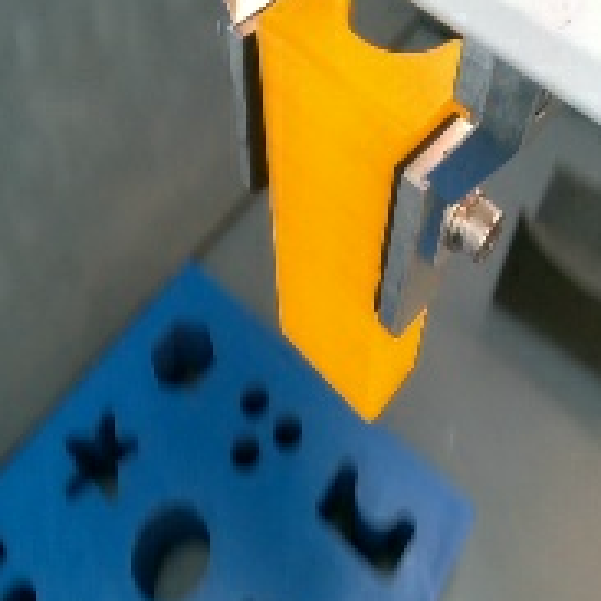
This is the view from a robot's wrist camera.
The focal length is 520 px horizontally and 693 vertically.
> Which has the larger depth value, the spot at pixel (448,77) or the spot at pixel (18,362)?
The spot at pixel (18,362)
> What is the depth value of the spot at pixel (73,211) in cm? No need to be exact.
Around 38 centimeters
> Give the depth of the spot at pixel (490,497) relative to the camera. Use cm. No need to be exact.
Around 34 centimeters
